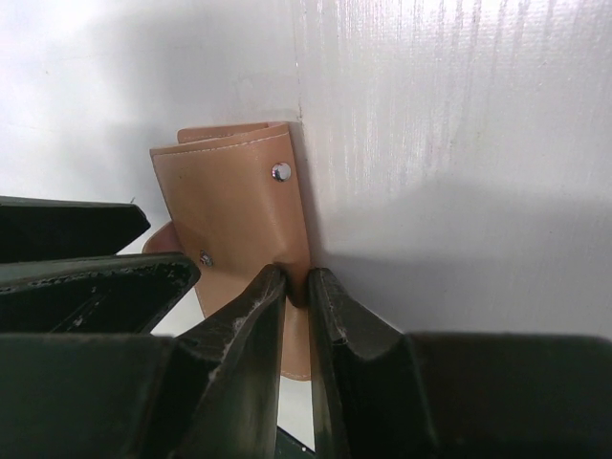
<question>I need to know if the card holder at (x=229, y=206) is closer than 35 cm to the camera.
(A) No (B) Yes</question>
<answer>B</answer>
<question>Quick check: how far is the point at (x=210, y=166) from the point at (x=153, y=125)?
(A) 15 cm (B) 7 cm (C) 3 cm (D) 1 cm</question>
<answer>B</answer>
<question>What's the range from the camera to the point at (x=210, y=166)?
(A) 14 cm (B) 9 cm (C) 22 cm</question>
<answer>A</answer>
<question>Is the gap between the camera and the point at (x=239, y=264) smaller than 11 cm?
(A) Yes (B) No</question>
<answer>B</answer>
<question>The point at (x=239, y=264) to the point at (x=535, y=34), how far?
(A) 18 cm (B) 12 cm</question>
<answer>B</answer>
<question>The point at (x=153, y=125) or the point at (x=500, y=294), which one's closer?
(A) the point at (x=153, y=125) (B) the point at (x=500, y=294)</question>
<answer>B</answer>
